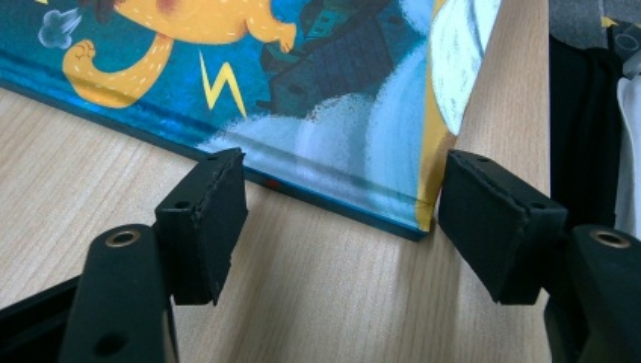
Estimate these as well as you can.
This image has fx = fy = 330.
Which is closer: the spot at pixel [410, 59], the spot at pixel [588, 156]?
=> The spot at pixel [410, 59]
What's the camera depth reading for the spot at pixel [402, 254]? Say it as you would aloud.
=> Ten centimetres
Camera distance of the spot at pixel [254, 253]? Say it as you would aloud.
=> Ten centimetres
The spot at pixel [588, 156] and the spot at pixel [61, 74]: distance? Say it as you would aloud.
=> Twenty-six centimetres
